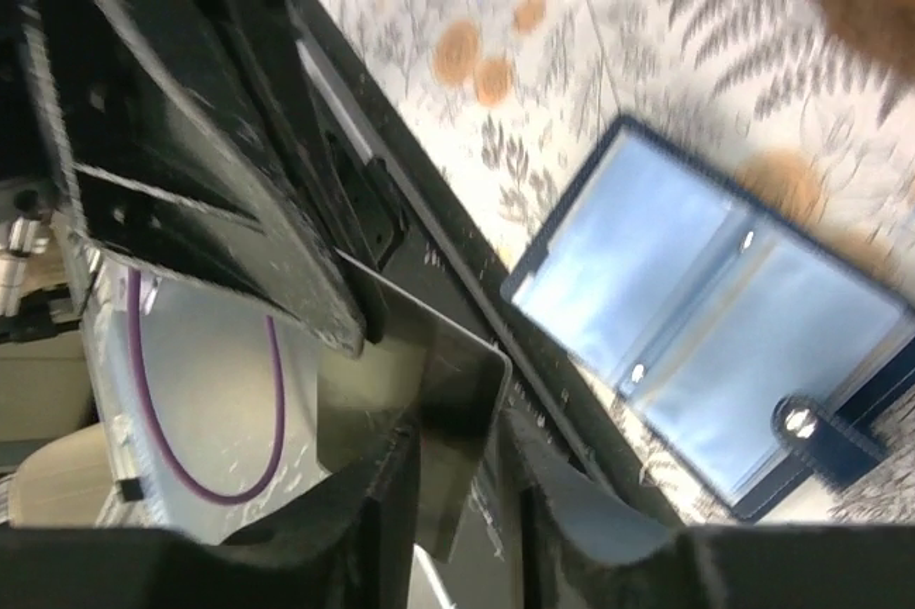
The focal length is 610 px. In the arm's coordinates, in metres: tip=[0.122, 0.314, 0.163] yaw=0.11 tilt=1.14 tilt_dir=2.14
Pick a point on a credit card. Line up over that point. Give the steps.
Credit card: at (456, 387)
Where the gripper would land: (457, 419)
Gap right in the picture: about 0.009 m
Gap up in the picture: about 0.008 m
Picture right, in the arm's axes = (cos(yaw), sin(yaw)) = (cos(0.11), sin(0.11)) = (0.994, 0.110)
Picture up, in the arm's axes = (-sin(yaw), cos(yaw)) = (-0.110, 0.994)
Move = gap right * picture right + gap up * picture up = 0.009 * (0.994, 0.110) + 0.008 * (-0.110, 0.994) = (0.008, 0.009) m
New position = tip + move = (0.122, 0.314) + (0.008, 0.009) = (0.130, 0.323) m
Distance to move = sqrt(0.008^2 + 0.009^2) = 0.012 m
Already lined up (within 0.02 m)? 0.012 < 0.02, so yes
